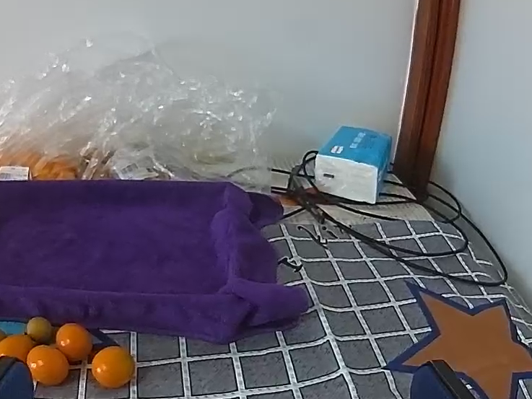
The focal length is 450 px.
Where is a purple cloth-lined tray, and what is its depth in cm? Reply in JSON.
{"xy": [98, 247], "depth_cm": 47.5}
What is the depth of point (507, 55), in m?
0.47
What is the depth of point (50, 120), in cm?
59.4
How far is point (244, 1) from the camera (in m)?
0.58
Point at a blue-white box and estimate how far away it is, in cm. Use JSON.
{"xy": [354, 165], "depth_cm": 56.2}
